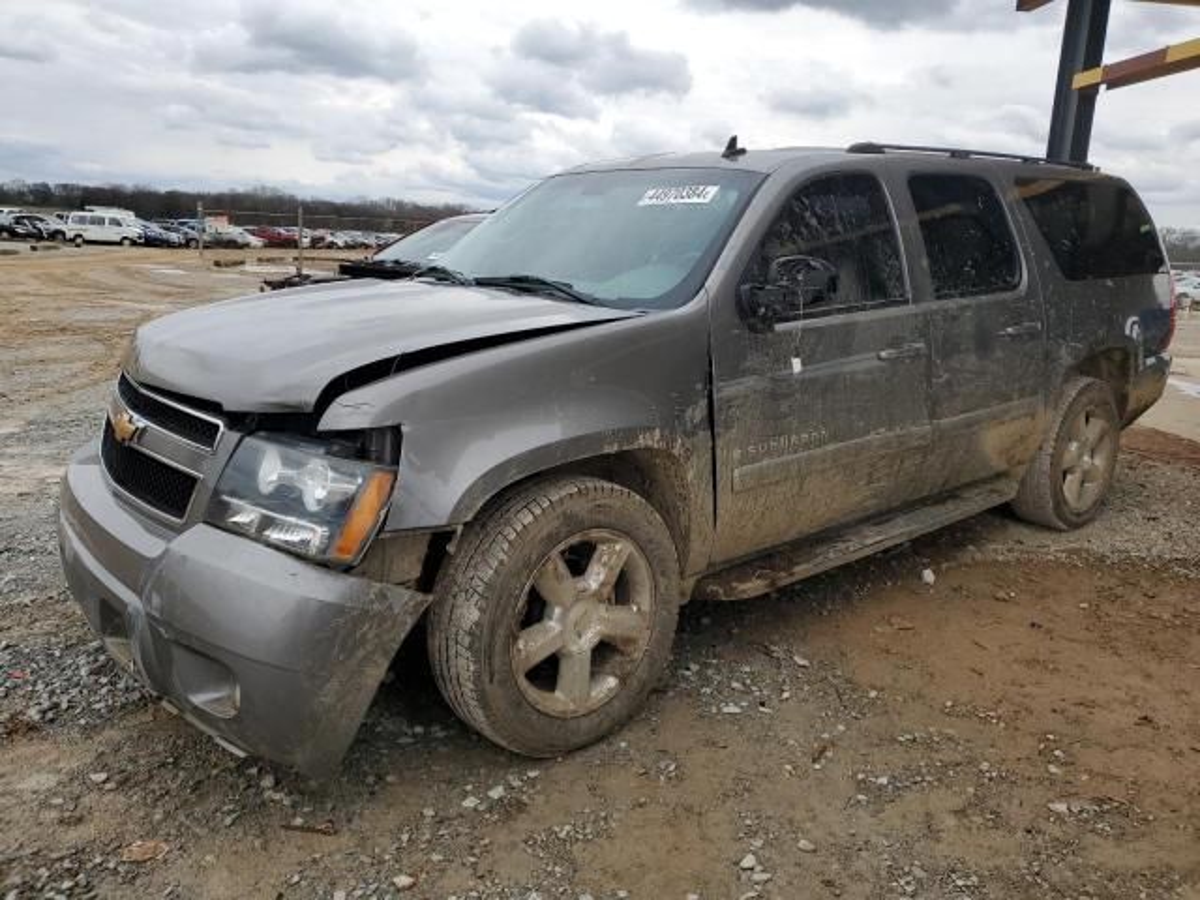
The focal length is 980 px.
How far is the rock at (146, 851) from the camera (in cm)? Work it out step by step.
Endpoints: (120, 851), (167, 851)
True size ≈ 11.9 cm
Size in the image = 167 - 120 = 47 px
Distance from the camera = focal length · true size / size in the image = 980 · 11.9 / 47 = 248.1 cm
